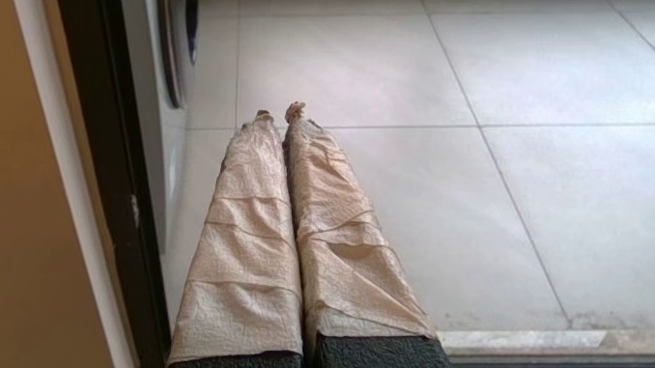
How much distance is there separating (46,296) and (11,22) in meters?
0.450

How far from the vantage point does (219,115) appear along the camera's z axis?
1.934 m

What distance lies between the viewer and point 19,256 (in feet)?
2.525

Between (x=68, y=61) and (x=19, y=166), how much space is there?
129 mm

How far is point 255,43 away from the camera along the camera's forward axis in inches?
86.39

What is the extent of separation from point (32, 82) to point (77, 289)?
0.353 meters

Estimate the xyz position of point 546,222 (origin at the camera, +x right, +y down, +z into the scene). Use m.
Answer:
(0.515, 0.091, 1.602)

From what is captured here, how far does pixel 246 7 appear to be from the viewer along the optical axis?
7.713ft

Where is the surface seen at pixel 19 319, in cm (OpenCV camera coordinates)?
(-46.1, 20.4, 88.0)

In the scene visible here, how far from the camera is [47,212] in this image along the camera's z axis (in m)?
0.705

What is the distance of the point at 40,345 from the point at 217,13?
1.670m

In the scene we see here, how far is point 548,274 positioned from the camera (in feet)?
4.874

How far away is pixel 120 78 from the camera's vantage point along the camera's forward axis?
2.252 feet

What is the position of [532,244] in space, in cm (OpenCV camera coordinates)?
(46.8, 14.1, 155.0)

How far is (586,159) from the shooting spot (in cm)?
178.9

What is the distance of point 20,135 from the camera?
2.026 ft
